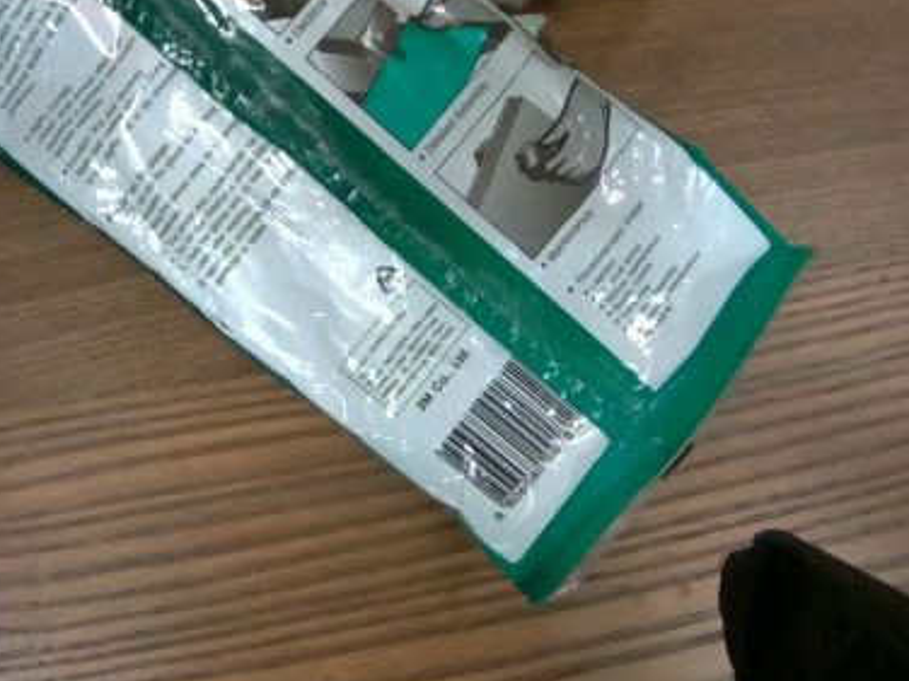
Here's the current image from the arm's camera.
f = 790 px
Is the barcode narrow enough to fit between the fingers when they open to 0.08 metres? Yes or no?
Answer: Yes
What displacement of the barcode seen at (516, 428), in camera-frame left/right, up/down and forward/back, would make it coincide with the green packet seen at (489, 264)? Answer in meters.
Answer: 0.009 metres left, then 0.048 metres up, then 0.007 metres back
